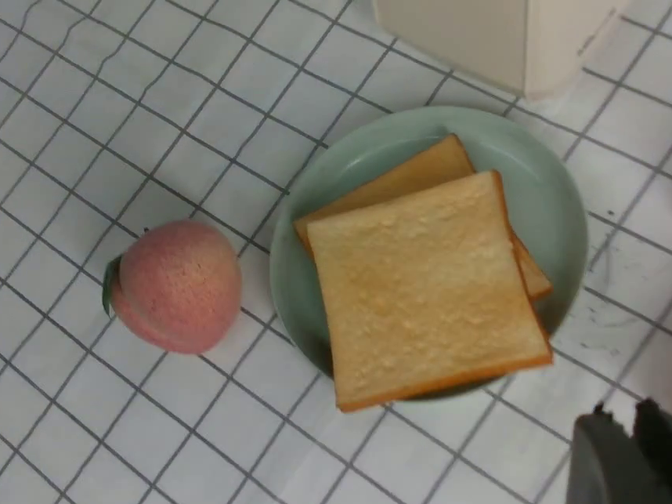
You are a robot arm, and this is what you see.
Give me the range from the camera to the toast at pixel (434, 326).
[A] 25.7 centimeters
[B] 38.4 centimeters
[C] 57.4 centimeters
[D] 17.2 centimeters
B
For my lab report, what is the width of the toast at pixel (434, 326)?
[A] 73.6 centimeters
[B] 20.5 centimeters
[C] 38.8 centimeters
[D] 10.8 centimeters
D
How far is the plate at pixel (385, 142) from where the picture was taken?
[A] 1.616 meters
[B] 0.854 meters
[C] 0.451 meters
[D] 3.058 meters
C
